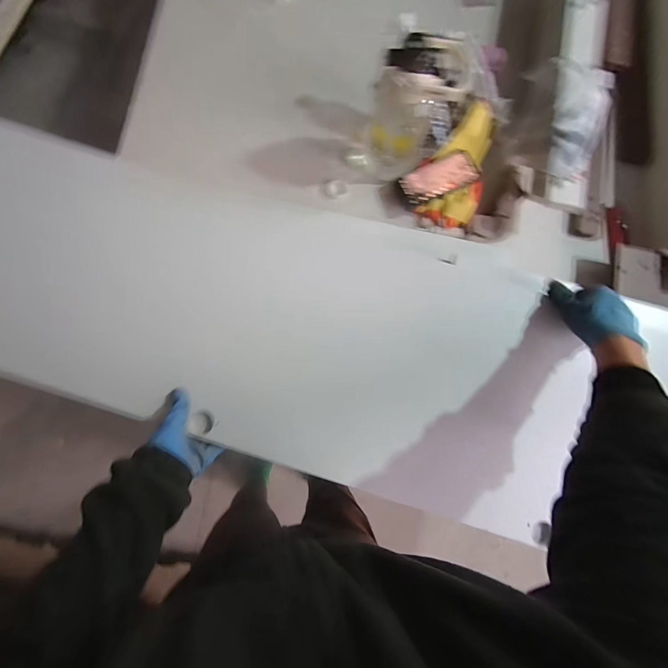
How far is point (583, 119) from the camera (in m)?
0.56
